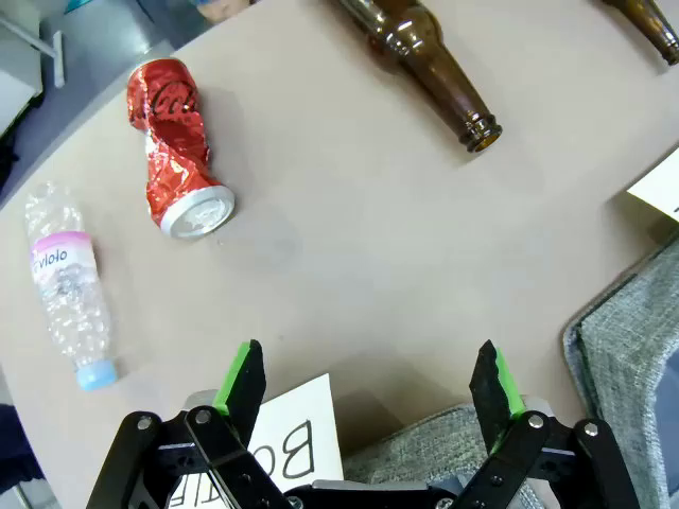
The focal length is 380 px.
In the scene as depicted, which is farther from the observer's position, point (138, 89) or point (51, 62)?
point (51, 62)

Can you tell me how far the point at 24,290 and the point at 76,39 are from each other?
2163mm

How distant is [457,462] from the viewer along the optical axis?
14.8 centimetres

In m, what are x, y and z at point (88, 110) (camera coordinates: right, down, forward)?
(-1.217, -0.725, 1.490)

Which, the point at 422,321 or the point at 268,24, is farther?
the point at 268,24

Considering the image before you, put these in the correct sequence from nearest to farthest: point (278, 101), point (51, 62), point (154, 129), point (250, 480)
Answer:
point (250, 480)
point (154, 129)
point (278, 101)
point (51, 62)

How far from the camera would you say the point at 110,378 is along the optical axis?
0.807 ft

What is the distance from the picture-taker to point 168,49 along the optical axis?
142.3 cm

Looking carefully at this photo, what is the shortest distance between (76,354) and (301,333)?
0.570 feet

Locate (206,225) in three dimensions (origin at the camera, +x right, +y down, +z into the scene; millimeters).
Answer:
(-91, -24, 253)

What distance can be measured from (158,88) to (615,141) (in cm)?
33.0

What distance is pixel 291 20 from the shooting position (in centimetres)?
27.0

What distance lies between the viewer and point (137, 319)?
0.880ft

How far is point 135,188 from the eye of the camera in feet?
0.916

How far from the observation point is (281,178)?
258mm

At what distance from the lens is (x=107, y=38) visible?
151.6 centimetres

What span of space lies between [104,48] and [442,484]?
2208mm
